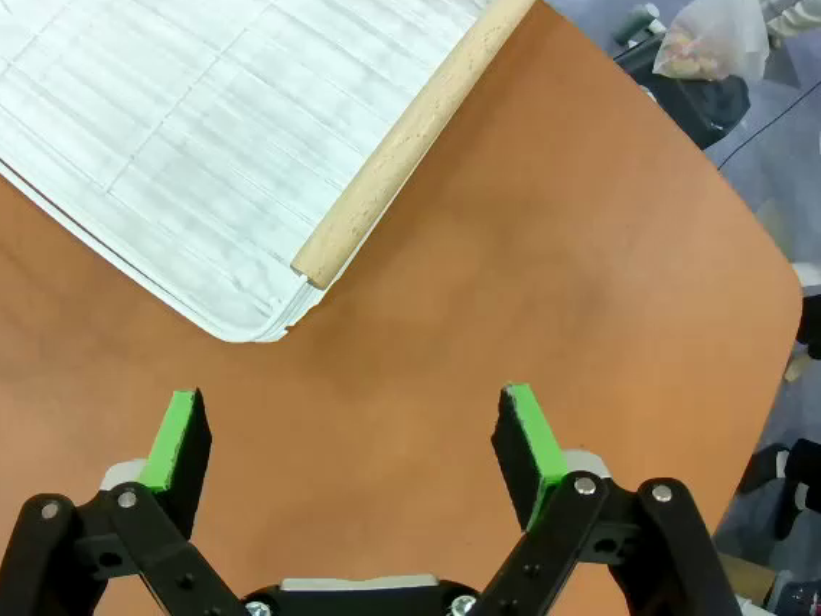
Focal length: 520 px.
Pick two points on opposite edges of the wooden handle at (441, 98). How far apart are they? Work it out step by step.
Physical size ~ 1.4 cm
Edge pixels: (424, 86), (456, 109)
Size in the image = sqrt((456 - 424)**2 + (109 - 86)**2) = 39 px
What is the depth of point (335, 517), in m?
0.290
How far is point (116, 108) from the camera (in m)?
0.287
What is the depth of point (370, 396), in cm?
30.1
